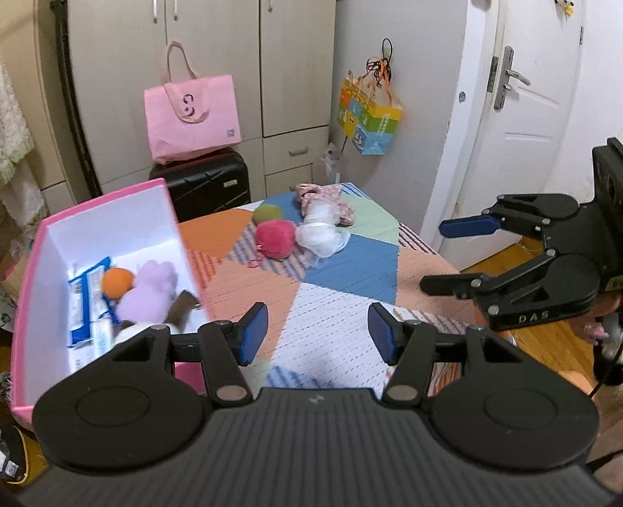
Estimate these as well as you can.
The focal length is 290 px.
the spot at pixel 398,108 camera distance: 34 inches
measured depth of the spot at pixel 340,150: 52 inches
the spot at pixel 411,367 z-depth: 3 inches
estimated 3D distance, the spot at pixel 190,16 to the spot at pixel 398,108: 31 inches
